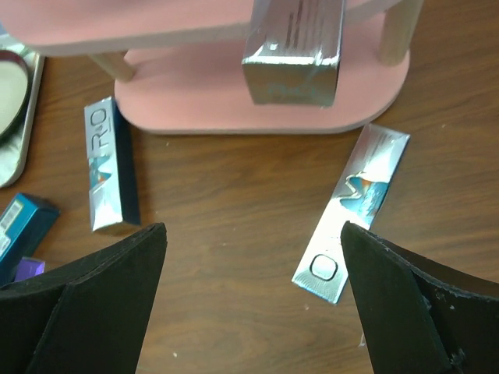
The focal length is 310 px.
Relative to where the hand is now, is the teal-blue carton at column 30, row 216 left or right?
For the teal-blue carton at column 30, row 216, it's left.

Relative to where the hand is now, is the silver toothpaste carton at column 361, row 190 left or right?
For the silver toothpaste carton at column 361, row 190, it's right.

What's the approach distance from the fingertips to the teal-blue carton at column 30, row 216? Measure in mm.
156 mm or so.

